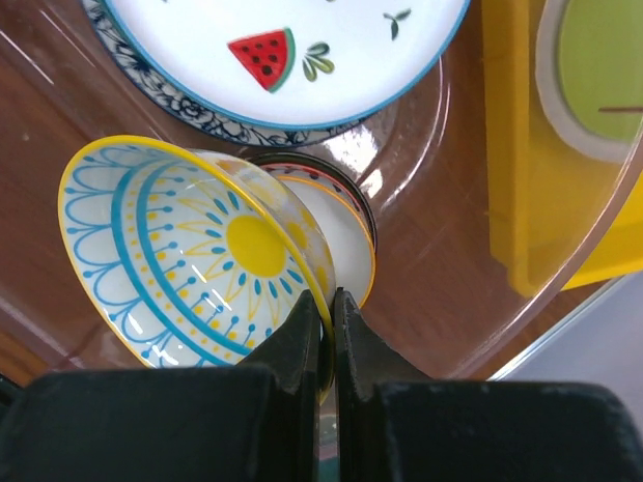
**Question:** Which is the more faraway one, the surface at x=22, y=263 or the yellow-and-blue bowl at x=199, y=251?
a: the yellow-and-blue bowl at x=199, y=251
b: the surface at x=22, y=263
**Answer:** b

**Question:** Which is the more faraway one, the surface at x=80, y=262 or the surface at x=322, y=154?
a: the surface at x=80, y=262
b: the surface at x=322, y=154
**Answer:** b

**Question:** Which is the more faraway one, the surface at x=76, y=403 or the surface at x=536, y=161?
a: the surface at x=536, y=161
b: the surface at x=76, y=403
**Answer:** a

